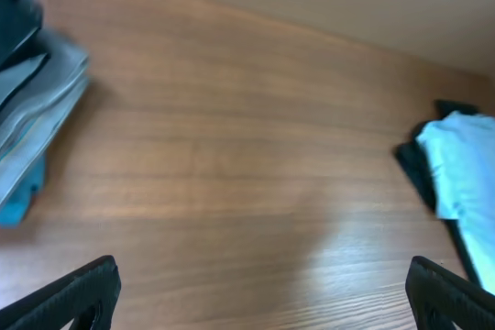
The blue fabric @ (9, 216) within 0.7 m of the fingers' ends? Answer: Yep
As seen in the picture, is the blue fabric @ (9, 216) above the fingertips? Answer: Yep
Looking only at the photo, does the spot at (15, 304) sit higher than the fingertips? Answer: Nope
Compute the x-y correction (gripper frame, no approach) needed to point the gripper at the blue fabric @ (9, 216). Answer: Left by 0.246 m, then down by 0.096 m
